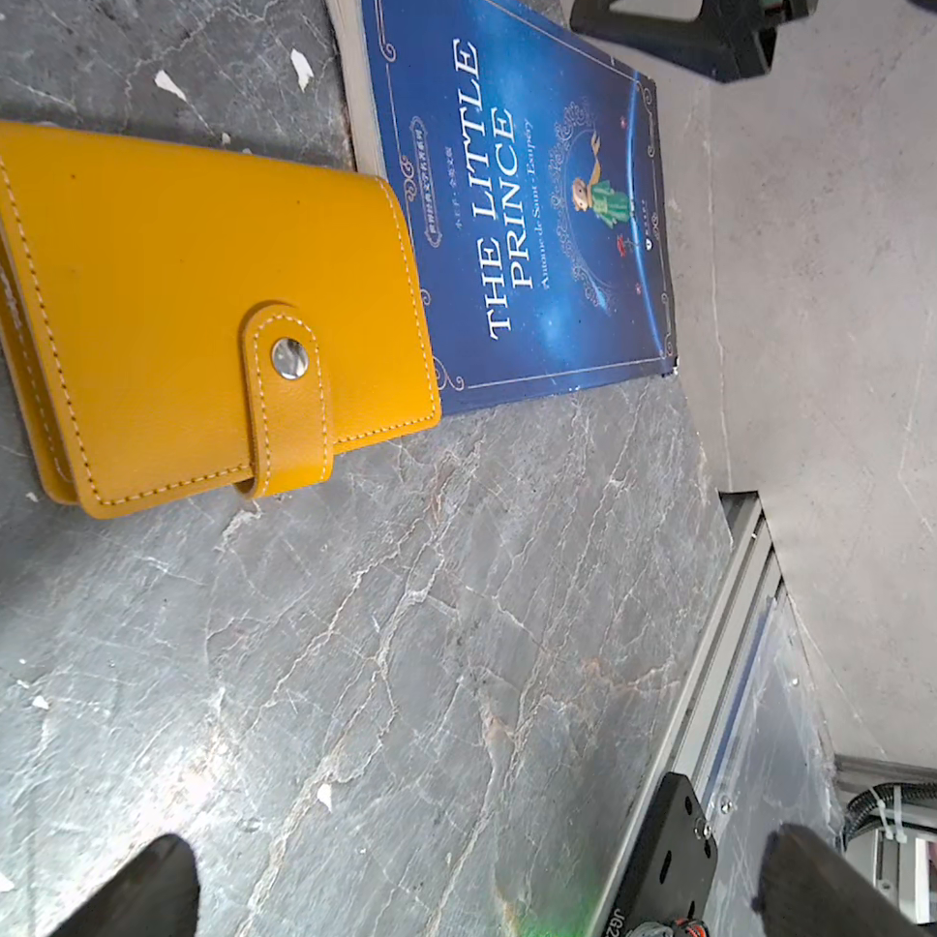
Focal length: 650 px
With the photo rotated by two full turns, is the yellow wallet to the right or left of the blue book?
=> left
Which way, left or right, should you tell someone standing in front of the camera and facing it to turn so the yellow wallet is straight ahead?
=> right
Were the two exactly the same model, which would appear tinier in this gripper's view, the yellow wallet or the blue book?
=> the blue book
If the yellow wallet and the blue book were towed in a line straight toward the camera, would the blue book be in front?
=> no
